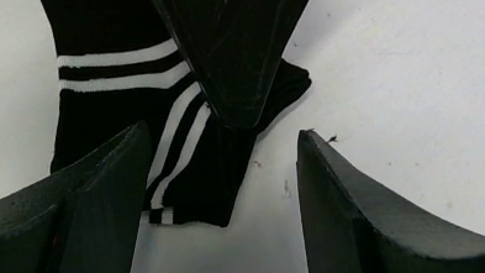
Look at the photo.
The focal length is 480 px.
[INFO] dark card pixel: Can't see any dark card.
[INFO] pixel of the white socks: Not in this picture.
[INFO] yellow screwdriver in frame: False.
